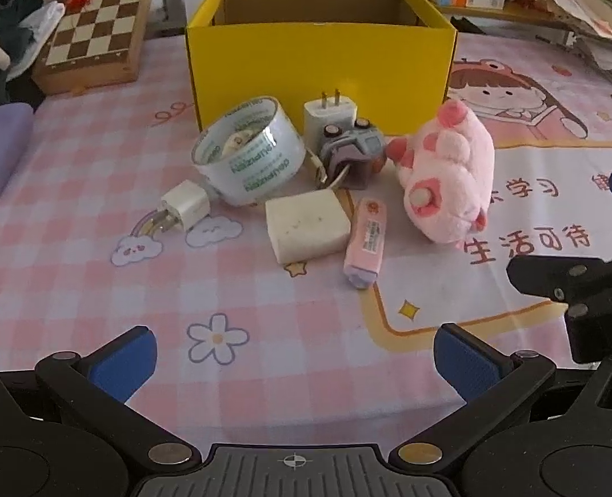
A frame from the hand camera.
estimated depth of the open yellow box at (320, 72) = 35.1 cm.
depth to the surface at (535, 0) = 66.8 cm.
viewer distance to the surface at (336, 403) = 24.2 cm.
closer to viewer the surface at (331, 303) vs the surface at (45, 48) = The surface at (331, 303).
